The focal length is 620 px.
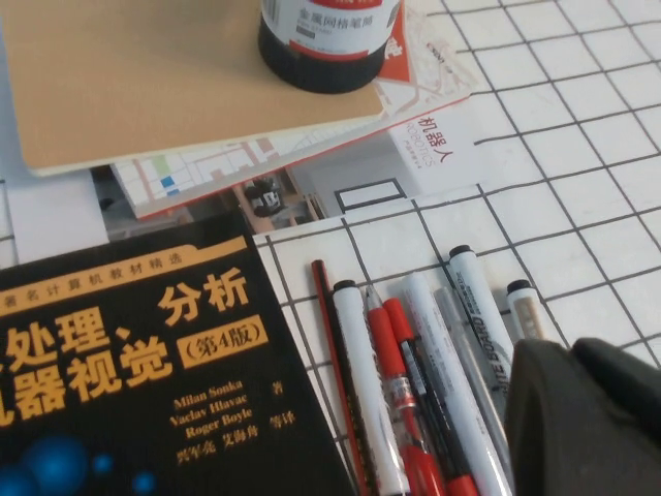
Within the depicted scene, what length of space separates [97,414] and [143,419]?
1.9cm

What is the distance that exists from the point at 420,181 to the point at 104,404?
0.23 m

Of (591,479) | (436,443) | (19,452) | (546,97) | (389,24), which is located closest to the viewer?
(591,479)

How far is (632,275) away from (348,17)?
23.0cm

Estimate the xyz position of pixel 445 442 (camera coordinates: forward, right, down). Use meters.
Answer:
(0.306, 0.059, 0.091)

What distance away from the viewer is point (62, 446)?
260 mm

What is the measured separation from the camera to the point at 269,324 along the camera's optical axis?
11.73 inches

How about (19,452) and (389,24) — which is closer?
(19,452)

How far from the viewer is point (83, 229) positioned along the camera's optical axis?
347mm

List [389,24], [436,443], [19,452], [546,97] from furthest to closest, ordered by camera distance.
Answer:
[546,97]
[389,24]
[436,443]
[19,452]

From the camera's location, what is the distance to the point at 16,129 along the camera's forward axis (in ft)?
1.24

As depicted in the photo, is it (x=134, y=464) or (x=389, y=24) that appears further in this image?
(x=389, y=24)

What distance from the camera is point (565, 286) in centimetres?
37.5

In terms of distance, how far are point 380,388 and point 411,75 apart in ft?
0.73

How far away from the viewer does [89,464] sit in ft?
0.85

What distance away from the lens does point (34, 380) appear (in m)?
0.27

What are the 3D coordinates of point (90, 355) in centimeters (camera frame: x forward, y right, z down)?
(28.0, -10.4, 4.5)

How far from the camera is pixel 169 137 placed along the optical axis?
358 mm

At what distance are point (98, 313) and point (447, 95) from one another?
271 millimetres

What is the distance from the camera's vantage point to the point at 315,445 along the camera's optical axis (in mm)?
274

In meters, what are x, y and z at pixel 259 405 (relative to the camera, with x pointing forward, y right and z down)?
(0.279, -0.029, 0.067)

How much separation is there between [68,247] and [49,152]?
0.05 m

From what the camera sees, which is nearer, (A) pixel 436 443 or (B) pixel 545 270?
(A) pixel 436 443
